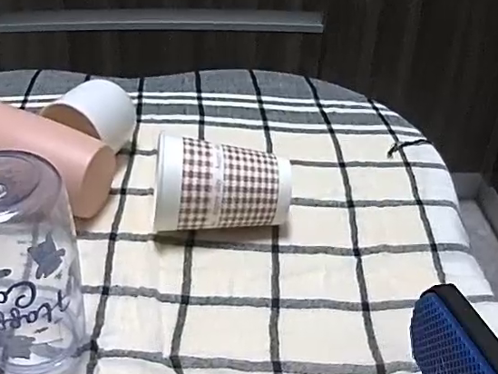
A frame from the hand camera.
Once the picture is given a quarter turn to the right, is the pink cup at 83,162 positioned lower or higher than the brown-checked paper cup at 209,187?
Higher
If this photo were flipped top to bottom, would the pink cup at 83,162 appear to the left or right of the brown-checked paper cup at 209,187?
Left
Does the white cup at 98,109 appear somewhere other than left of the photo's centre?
No
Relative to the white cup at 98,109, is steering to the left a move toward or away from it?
Toward
